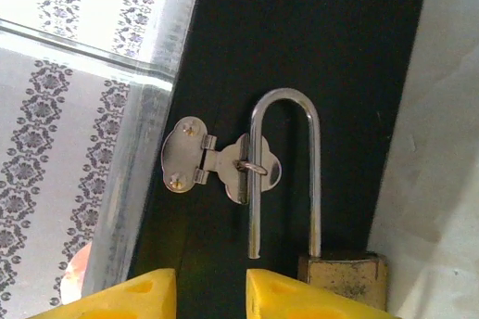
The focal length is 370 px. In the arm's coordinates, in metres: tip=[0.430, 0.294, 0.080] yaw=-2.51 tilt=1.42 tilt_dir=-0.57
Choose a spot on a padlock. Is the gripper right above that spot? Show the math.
Padlock: at (356, 275)
Going straight down, the gripper lands at: (414, 315)
Gap right in the picture ≈ -0.004 m
Gap up in the picture ≈ 0.013 m
Picture right, in the arm's axes = (cos(yaw), sin(yaw)) = (cos(-2.51), sin(-2.51)) = (-0.807, -0.590)
Picture up, in the arm's axes = (-sin(yaw), cos(yaw)) = (0.590, -0.807)
Move = gap right × picture right + gap up × picture up = -0.004 × (-0.807, -0.590) + 0.013 × (0.590, -0.807) = (0.011, -0.008) m
New position = tip + move = (0.430, 0.294) + (0.011, -0.008) = (0.441, 0.286) m
Length of the move = √(0.011² + (-0.008)²) = 0.014 m
Lined up (within 0.02 m)? 0.014 < 0.02, so yes
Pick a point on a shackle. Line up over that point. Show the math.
Shackle: at (315, 141)
Going straight down, the gripper lands at: (414, 315)
Gap right in the picture ≈ 0.019 m (as if seen from straight overhead; perspective puts the point's pixel left of the landing spot)
Gap up in the picture ≈ 0.044 m
Picture right, in the arm's axes = (cos(yaw), sin(yaw)) = (cos(-2.51), sin(-2.51)) = (-0.807, -0.590)
Picture up, in the arm's axes = (-sin(yaw), cos(yaw)) = (0.590, -0.807)
Move = gap right × picture right + gap up × picture up = 0.019 × (-0.807, -0.590) + 0.044 × (0.590, -0.807) = (0.011, -0.047) m
New position = tip + move = (0.430, 0.294) + (0.011, -0.047) = (0.441, 0.247) m
Length of the move = √(0.011² + (-0.047)²) = 0.048 m
Lined up before the move (within 0.02 m)? 0.048 ≥ 0.02, so no
